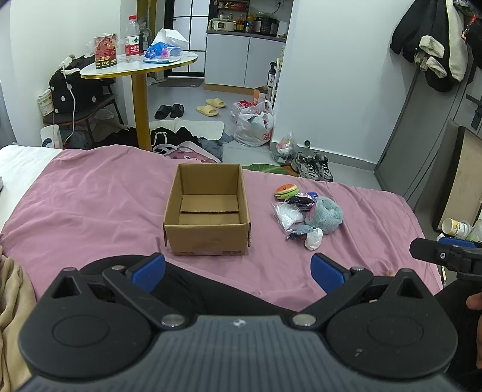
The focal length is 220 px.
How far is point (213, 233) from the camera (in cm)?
36.1
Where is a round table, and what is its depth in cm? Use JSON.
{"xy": [142, 65], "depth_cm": 64.1}
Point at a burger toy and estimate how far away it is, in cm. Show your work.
Location: (286, 191)
Opposite edges: (274, 196), (296, 186)
Size in pixels = √((296 − 274)² + (196 − 186)²) = 24 px
True size ≈ 6.0 cm
Distance from the camera = focal length × true size / size in pixels = 220 × 6.0 / 24 = 55.0 cm
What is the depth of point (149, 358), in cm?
4.2
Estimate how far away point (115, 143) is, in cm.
114.4
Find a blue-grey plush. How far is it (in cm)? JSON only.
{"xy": [325, 214], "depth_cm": 45.6}
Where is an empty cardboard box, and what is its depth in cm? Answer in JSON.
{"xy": [208, 208], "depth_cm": 50.2}
